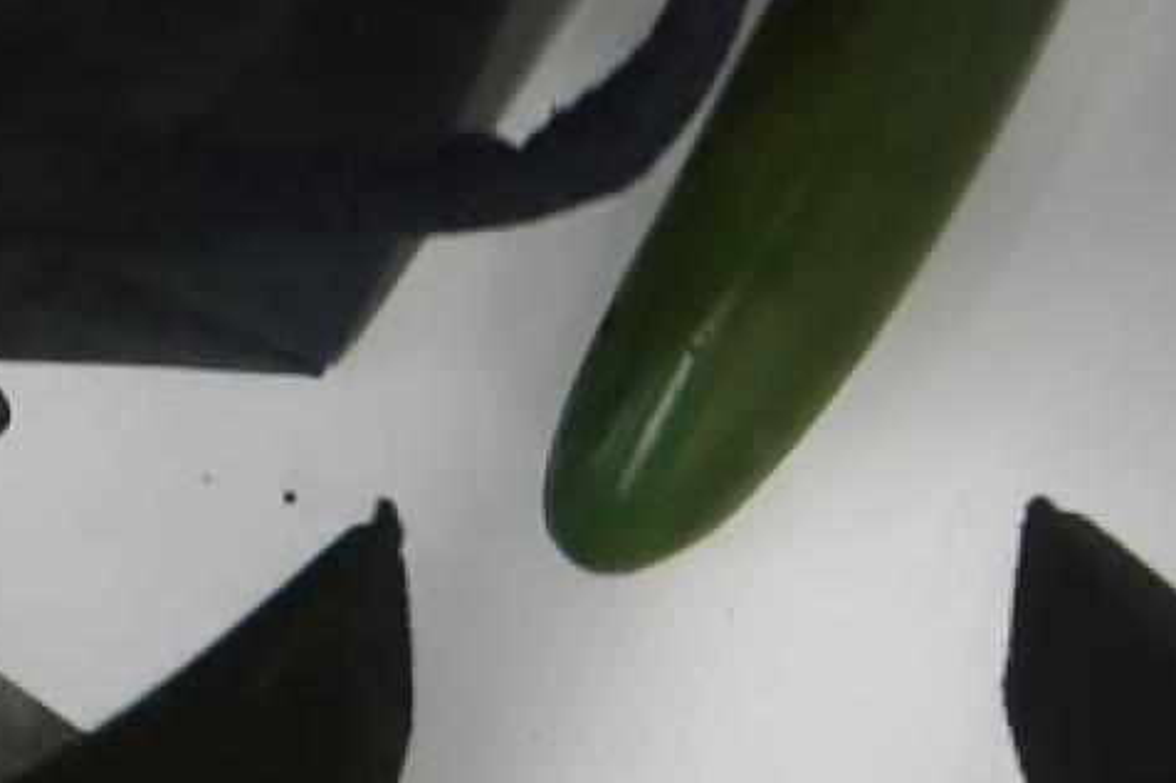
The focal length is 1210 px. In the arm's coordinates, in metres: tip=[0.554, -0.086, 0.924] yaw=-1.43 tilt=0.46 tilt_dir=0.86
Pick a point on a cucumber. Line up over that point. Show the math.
Cucumber: pixel (898, 43)
Going straight down, the gripper lands at: (898, 415)
Offset right in the picture ≈ 0.004 m
Offset up in the picture ≈ 0.070 m
Picture right, in the arm's axes = (cos(yaw), sin(yaw)) = (cos(-1.43), sin(-1.43)) = (0.140, -0.990)
Picture up, in the arm's axes = (-sin(yaw), cos(yaw)) = (0.990, 0.140)
Move = offset right · picture right + offset up · picture up = 0.004 · (0.140, -0.990) + 0.070 · (0.990, 0.140) = (0.070, 0.006) m
Target = tip + move = (0.554, -0.086) + (0.070, 0.006) = (0.624, -0.080) m
Length of the move = √(0.070² + 0.006²) = 0.070 m
Lined up to begin with (within 0.02 m)? 0.070 ≥ 0.02, so no
